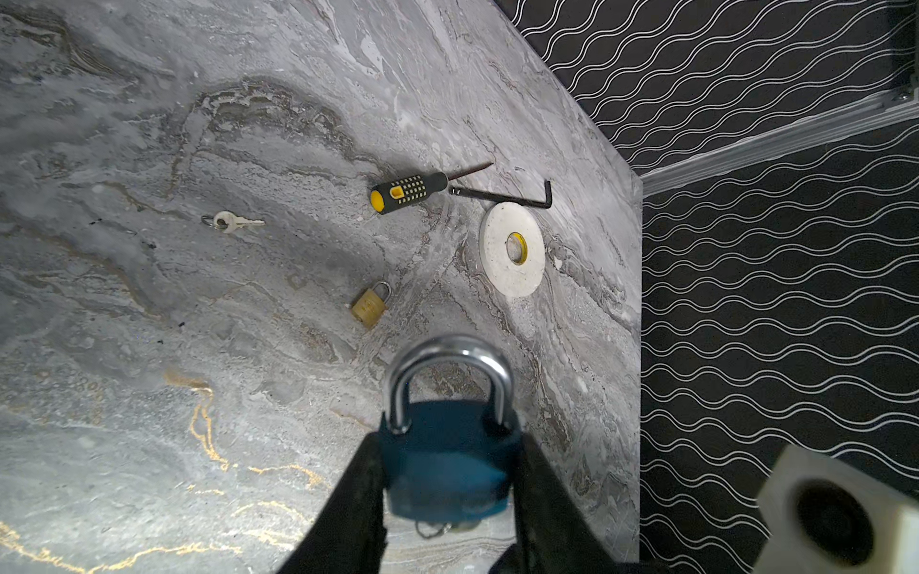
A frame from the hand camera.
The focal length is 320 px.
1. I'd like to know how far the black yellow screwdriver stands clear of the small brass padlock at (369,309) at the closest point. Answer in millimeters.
59 millimetres.
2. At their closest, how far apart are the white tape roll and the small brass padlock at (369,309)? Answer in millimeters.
136 millimetres.
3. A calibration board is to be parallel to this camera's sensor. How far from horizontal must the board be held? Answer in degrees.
40°.
